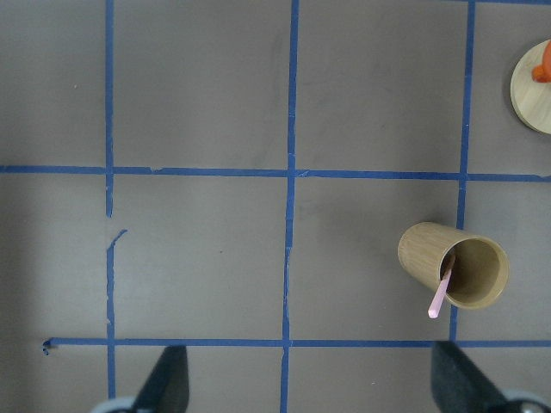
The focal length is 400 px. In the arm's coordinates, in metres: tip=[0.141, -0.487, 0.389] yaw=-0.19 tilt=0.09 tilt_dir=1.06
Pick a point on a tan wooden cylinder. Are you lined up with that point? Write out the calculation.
Tan wooden cylinder: pixel (479, 279)
Spot straight below the gripper: (279, 242)
Error right in the image ≈ 0.231 m
Error up in the image ≈ -0.040 m
Image right, in the arm's axes = (cos(yaw), sin(yaw)) = (cos(-0.19), sin(-0.19)) = (0.982, -0.189)
Image up, in the arm's axes = (-sin(yaw), cos(yaw)) = (0.189, 0.982)
Move = error right · image right + error up · image up = 0.231 · (0.982, -0.189) + (-0.040) · (0.189, 0.982) = (0.219, -0.083) m
Goal = tip + move = (0.141, -0.487) + (0.219, -0.083) = (0.360, -0.570) m
Distance to move = √(0.219² + (-0.083)²) = 0.234 m
Lined up (within 0.02 m)? 0.234 ≥ 0.02, so no
